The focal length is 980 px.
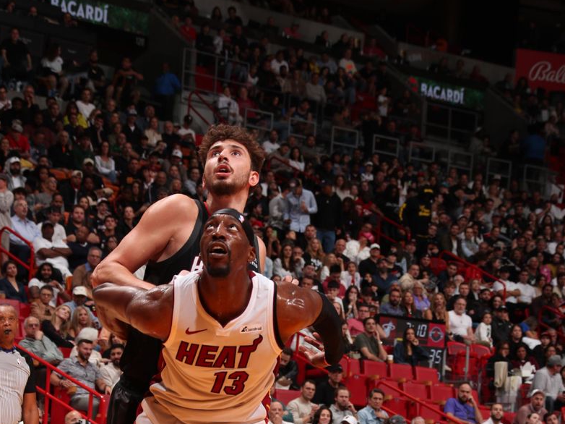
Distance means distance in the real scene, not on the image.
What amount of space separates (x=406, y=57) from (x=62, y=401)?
1875cm

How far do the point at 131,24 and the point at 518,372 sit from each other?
37.8ft

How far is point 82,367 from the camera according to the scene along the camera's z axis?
10322 mm

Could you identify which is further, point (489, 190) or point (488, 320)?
point (489, 190)

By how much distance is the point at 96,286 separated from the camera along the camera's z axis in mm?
3967

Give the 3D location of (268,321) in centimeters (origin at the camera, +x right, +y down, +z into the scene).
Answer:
(-5, 40, 360)

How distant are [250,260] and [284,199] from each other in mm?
12745

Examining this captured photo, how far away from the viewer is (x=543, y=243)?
63.1ft

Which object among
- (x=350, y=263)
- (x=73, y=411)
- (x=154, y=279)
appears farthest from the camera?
(x=350, y=263)

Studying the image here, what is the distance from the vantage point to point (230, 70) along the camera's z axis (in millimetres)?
20789

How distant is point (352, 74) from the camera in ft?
76.2

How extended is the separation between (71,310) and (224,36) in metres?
11.0

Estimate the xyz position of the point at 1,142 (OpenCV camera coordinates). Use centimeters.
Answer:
(-403, -99, 1407)

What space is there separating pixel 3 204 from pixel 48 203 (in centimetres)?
126

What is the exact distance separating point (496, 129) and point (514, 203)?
4598 mm

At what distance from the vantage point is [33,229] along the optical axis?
42.8 ft

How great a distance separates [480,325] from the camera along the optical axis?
15.8m

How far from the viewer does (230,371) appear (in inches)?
143

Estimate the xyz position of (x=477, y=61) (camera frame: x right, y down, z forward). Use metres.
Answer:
(5.48, -4.21, 27.49)

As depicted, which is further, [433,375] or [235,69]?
[235,69]

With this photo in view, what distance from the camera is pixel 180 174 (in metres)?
15.6

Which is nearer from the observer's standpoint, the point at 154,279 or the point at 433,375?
the point at 154,279

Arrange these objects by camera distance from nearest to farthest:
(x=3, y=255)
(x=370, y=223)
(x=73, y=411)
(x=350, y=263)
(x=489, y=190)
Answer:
(x=73, y=411) < (x=3, y=255) < (x=350, y=263) < (x=370, y=223) < (x=489, y=190)
